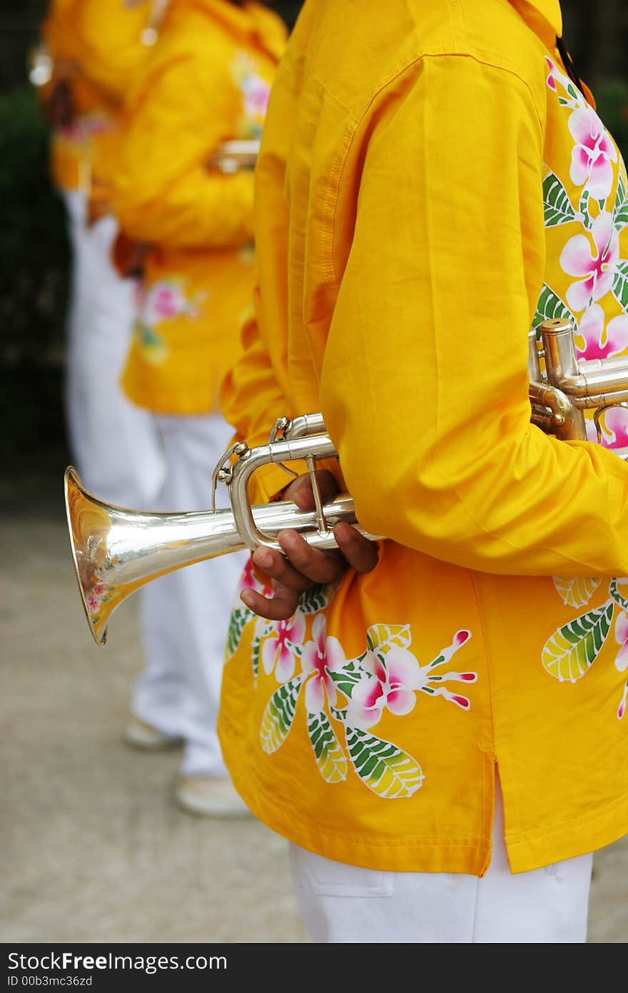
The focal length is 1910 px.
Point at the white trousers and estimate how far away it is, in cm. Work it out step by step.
Location: (188, 605)
Edge pixels: (185, 774), (195, 417)
Apparent span = sqrt((195 - 185)^2 + (774 - 417)^2) = 357 px
Real span ≈ 73.0 cm
Depth = focal length * real span / apparent span = 1910 * 73.0 / 357 = 390.6 cm
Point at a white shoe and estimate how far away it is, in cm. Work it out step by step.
Location: (210, 796)
Edge pixels: (175, 786), (248, 809)
Apparent span = sqrt((248 - 175)^2 + (809 - 786)^2) = 77 px
Real span ≈ 15.1 cm
Depth = focal length * real span / apparent span = 1910 * 15.1 / 77 = 374.6 cm
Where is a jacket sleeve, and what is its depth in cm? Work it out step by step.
Location: (182, 155)
Edge pixels: (182, 40), (183, 246)
Apparent span = sqrt((183 - 182)^2 + (246 - 40)^2) = 206 px
Real span ≈ 39.4 cm
Depth = focal length * real span / apparent span = 1910 * 39.4 / 206 = 365.3 cm
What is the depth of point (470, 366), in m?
2.033
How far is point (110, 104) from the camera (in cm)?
488.5
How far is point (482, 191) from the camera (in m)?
2.025
